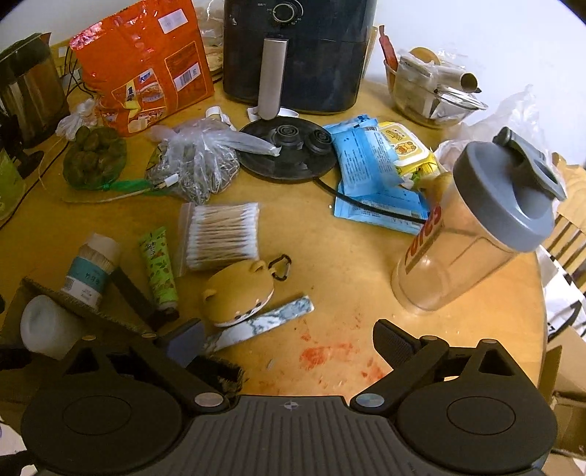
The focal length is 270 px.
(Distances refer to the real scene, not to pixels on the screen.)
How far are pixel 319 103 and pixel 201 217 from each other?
0.986 ft

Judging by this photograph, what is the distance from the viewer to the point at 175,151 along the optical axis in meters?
0.31

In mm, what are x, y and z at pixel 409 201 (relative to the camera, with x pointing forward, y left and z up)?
(333, -158, 72)

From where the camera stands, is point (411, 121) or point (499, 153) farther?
point (411, 121)

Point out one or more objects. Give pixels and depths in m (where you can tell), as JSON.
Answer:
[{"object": "glass bowl", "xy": [434, 95]}, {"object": "air fryer", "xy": [296, 54], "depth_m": 0.341}, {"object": "orange bag", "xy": [143, 62], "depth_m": 0.288}, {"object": "shaker bottle", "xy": [473, 234], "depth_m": 0.160}, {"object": "marbled strip", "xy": [256, 323], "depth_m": 0.244}, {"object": "green tube", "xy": [157, 271], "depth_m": 0.250}]

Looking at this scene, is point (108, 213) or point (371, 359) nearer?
point (371, 359)

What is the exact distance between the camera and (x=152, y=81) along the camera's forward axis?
32.3cm

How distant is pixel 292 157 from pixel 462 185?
0.783 feet

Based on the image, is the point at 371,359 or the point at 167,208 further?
the point at 167,208

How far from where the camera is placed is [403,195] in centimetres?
33.8

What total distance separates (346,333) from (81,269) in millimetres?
270

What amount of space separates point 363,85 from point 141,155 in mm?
522

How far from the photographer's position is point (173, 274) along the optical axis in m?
0.27

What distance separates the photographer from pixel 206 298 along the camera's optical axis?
0.22m

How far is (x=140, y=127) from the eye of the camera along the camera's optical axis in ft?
1.27

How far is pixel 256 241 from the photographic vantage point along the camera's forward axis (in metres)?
0.28

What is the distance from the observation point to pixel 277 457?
39 mm

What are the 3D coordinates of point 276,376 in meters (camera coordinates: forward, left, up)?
(0.231, 0.012, -0.109)
